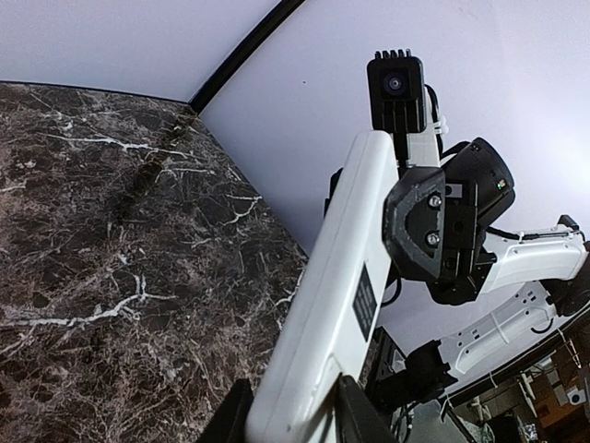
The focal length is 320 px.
<question>Looking at the wrist camera feed, what's the up/down separation between the black label and the gripper's pointing line in m?</question>
<answer>Up: 0.018 metres</answer>
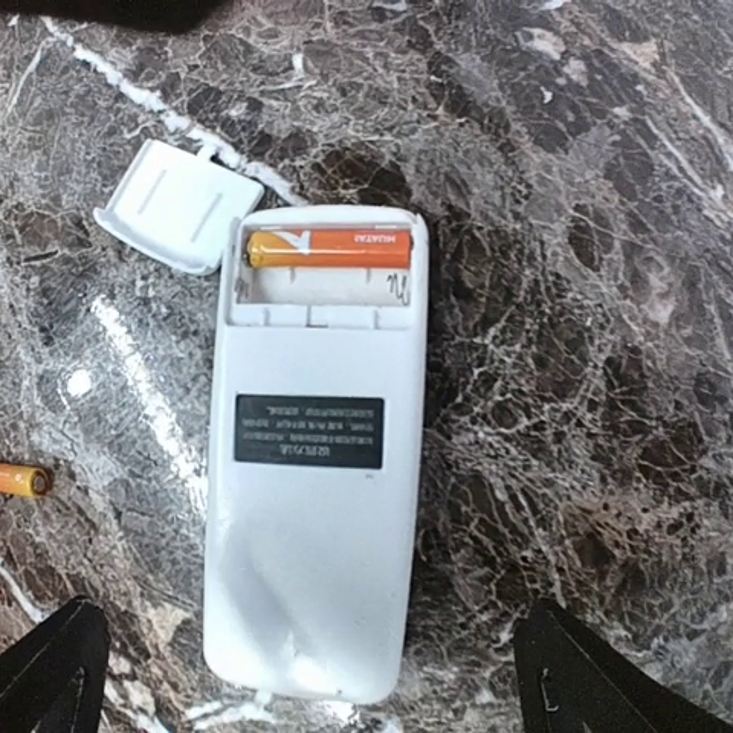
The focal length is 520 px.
<question>Looking at the wrist camera feed, what's the up/down separation between the battery @ (298, 248) and the gripper's pointing line?
a) down: 0.057 metres b) up: 0.057 metres</question>
<answer>b</answer>
